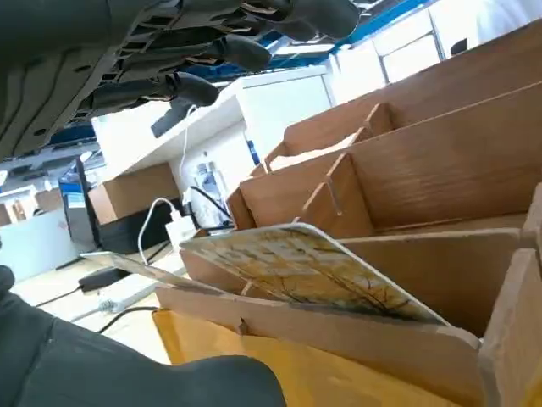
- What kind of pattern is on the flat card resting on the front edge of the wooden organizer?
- Dark, branch-like lines on yellow
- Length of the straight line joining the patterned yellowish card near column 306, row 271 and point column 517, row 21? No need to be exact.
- 79 cm
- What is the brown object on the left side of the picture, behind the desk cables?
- A cardboard box
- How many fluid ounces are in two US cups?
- 16 fluid ounces
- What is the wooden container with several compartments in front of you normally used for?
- It is used to sort and store small items.
